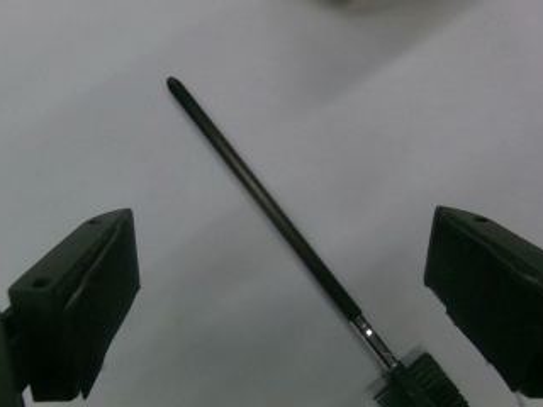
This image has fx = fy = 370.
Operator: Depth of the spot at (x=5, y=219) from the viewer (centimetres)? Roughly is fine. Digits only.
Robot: 14
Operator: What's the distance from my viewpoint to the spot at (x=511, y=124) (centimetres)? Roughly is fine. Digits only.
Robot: 15
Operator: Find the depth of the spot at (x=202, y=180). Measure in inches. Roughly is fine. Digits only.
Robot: 6
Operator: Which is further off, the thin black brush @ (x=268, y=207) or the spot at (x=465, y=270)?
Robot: thin black brush @ (x=268, y=207)
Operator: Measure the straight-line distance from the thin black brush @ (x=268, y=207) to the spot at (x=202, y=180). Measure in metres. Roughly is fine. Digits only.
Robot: 0.03
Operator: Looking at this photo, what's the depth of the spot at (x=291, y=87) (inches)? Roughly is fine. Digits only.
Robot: 6
